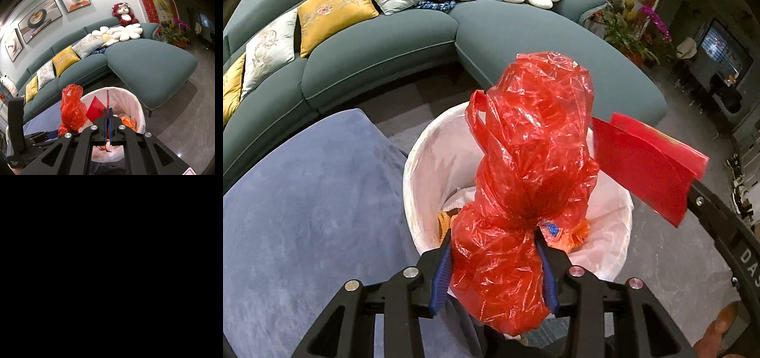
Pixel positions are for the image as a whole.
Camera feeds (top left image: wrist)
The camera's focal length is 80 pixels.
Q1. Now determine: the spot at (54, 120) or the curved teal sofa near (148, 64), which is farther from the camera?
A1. the curved teal sofa near (148, 64)

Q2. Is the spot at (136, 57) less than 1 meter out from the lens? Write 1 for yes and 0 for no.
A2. 1

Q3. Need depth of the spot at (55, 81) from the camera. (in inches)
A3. 39.1 inches

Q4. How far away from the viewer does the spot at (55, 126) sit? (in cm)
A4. 37.5 centimeters

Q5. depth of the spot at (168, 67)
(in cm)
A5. 44.7 centimeters

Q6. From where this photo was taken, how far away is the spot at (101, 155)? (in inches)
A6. 5.7 inches

